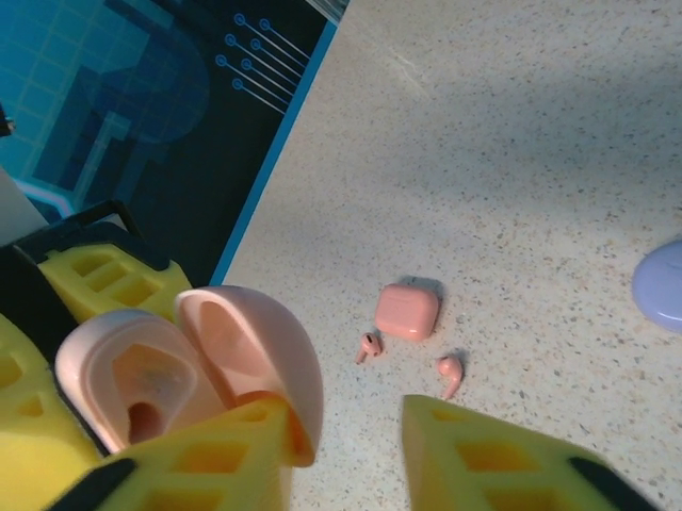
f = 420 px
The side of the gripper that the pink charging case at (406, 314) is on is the right.
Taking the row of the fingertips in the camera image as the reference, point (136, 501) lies below it.
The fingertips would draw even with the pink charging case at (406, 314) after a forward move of 218 millimeters.
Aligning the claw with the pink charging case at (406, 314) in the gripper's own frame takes 50 millimeters right and 118 millimeters down.
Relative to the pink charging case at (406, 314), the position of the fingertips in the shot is lower.
